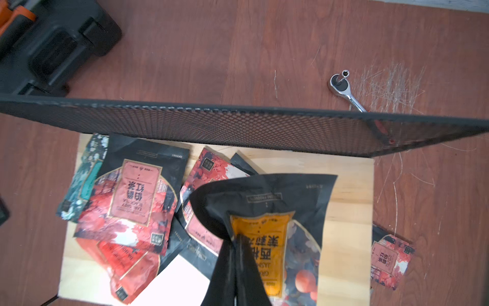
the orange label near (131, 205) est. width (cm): 4
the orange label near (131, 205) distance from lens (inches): 6
